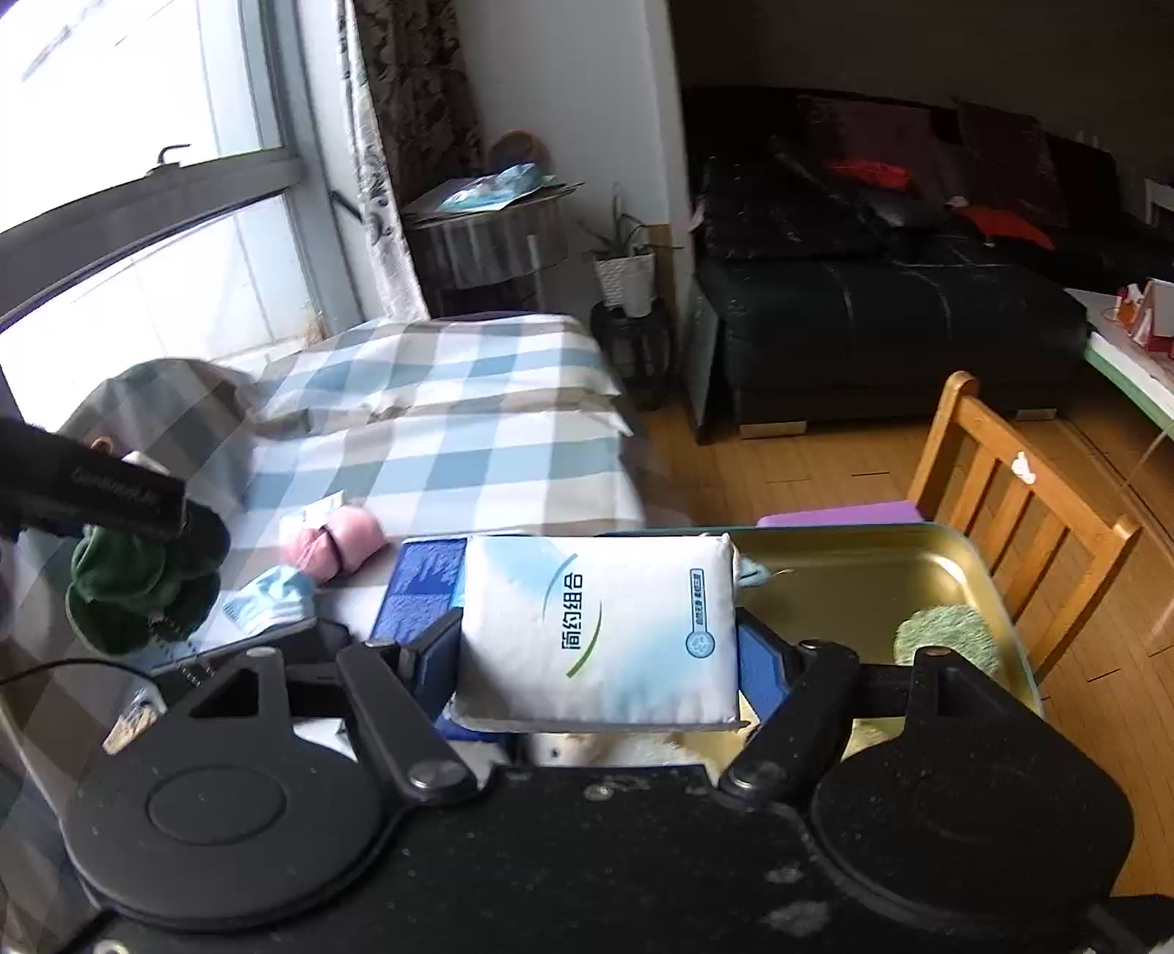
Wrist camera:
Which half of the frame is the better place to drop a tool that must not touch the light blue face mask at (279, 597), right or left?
right

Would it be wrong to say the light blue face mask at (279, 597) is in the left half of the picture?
no

